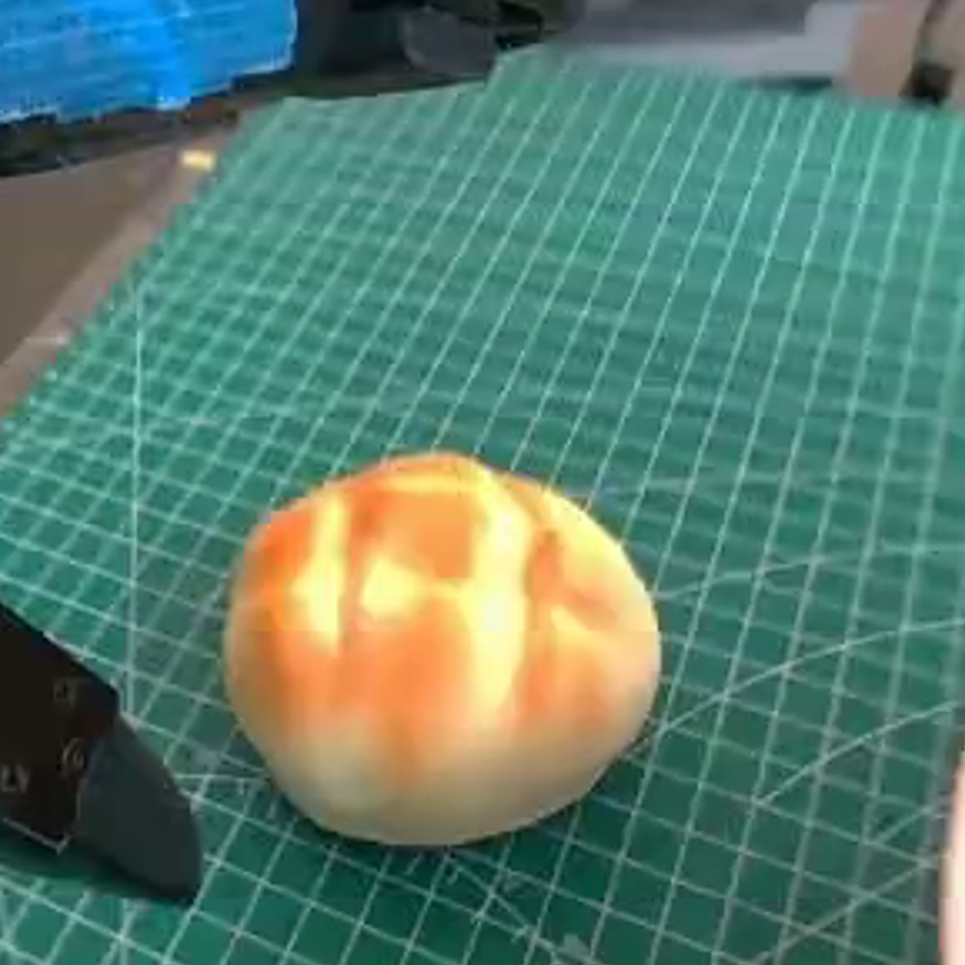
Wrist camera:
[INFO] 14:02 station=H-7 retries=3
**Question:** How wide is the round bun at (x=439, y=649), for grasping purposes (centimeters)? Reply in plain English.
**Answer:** About 7.4 cm.

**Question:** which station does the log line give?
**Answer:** H-7

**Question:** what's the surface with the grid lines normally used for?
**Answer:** Protecting a table while cutting

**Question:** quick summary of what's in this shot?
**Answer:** A round bun, browned on top and pale underneath, sits on a green mat with a dark pointed gripper tip at the left edge.

